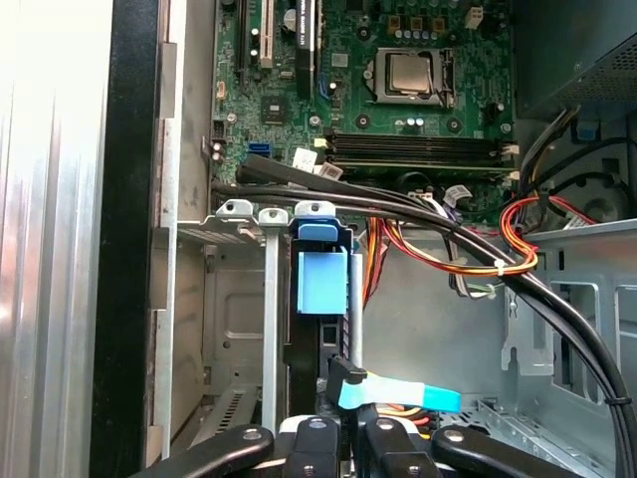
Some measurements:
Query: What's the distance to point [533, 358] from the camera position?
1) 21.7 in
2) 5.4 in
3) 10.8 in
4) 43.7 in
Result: 3) 10.8 in
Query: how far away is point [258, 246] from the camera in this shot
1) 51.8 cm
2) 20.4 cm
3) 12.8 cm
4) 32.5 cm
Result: 4) 32.5 cm
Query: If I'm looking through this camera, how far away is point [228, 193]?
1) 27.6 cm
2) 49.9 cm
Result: 1) 27.6 cm
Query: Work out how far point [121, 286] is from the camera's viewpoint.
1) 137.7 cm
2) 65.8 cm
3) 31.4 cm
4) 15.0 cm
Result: 4) 15.0 cm
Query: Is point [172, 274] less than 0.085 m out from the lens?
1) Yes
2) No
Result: 2) No
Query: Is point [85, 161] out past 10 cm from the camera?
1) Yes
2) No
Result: 1) Yes
